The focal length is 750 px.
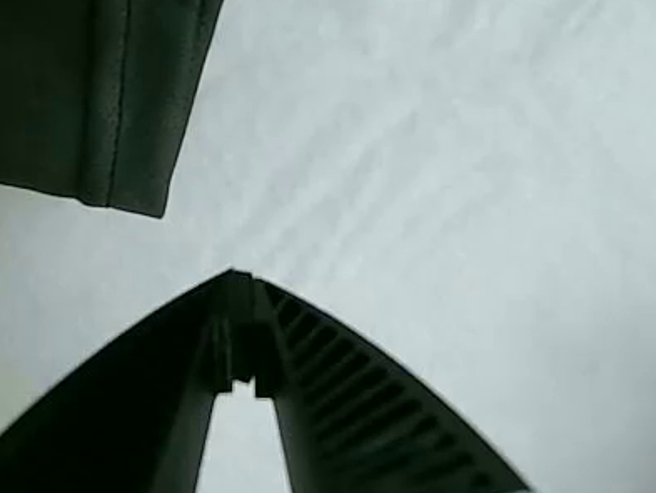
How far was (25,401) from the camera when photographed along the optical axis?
202 millimetres

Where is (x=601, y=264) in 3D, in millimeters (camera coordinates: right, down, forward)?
(65, 4, 185)

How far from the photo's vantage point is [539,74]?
157 millimetres

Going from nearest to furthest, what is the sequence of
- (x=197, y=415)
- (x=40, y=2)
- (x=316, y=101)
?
(x=197, y=415) → (x=40, y=2) → (x=316, y=101)

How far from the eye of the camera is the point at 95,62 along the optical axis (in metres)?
0.137

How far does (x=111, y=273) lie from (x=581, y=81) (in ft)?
0.376

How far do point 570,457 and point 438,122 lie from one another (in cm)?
11.3

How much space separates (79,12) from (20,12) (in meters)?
0.011

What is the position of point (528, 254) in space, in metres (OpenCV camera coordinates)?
(0.047, 0.002, 0.183)

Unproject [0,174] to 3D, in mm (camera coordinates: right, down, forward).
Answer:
(-65, -14, 148)

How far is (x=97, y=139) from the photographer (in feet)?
0.472

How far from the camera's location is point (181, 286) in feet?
0.599

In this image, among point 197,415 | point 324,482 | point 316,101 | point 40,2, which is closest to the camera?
point 324,482

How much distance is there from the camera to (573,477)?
0.227 meters

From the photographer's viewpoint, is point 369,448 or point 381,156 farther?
point 381,156

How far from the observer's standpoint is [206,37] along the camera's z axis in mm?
144

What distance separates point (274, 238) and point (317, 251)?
0.011 m

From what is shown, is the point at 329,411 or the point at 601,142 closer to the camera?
the point at 329,411

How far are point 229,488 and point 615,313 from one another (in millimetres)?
117

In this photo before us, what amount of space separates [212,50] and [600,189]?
92 millimetres

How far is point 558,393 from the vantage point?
0.682 ft

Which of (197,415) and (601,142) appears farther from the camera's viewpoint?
(601,142)

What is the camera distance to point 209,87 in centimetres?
15.4
